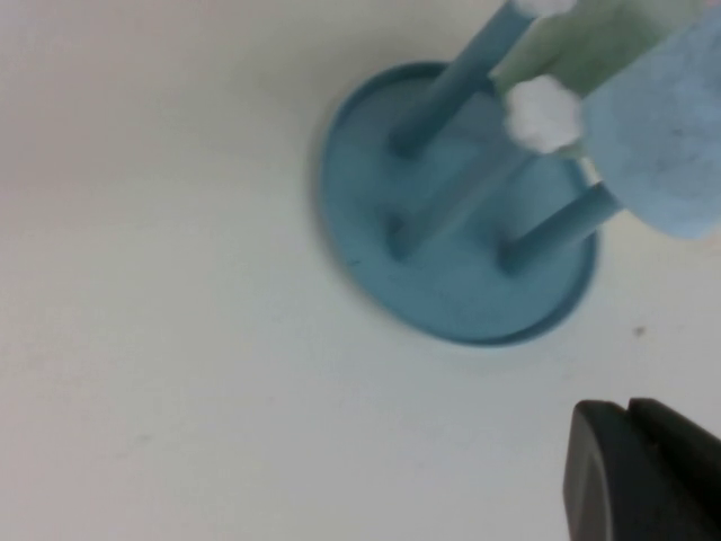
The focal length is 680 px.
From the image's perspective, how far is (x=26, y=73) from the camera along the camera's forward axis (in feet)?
1.242

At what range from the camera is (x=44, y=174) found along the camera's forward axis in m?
0.362

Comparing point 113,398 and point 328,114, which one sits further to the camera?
point 328,114

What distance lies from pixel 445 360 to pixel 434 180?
119 mm

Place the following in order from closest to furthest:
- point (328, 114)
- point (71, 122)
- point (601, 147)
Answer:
1. point (601, 147)
2. point (71, 122)
3. point (328, 114)

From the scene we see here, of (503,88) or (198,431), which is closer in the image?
(198,431)

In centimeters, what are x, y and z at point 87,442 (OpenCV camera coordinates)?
(-12.6, 7.6, 32.2)

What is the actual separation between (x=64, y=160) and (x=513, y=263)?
10.49 inches

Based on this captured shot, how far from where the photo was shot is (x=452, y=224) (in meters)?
0.375

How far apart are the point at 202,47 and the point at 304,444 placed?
0.249m

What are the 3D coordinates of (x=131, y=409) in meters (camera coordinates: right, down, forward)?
(-0.109, 0.063, 0.333)

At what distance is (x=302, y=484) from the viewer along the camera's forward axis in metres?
0.346

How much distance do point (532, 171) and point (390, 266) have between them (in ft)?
0.462

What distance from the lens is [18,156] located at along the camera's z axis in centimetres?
36.1

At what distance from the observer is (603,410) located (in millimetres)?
105

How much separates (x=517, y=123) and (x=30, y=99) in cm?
26.1

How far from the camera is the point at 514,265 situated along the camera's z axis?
1.398 feet

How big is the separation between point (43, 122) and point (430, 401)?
0.263 metres

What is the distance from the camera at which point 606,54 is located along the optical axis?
1.109ft

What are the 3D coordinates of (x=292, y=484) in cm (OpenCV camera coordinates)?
(-3.2, 10.3, 34.4)

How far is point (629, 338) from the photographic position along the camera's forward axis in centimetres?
45.5

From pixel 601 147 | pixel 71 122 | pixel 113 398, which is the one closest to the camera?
pixel 601 147

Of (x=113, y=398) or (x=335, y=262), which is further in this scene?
(x=335, y=262)
